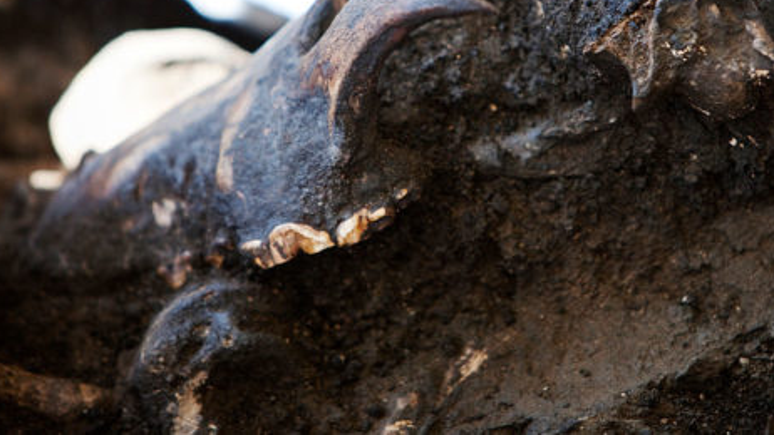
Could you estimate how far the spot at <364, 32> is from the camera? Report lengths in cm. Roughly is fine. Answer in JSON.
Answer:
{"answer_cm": 46}
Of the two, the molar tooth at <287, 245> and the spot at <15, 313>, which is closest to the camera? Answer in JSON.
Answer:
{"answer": "molar tooth at <287, 245>"}
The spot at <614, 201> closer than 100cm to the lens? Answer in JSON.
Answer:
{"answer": true}
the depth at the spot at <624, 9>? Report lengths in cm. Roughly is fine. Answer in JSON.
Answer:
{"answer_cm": 46}
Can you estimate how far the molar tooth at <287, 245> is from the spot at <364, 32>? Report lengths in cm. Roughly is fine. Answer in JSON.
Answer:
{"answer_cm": 7}
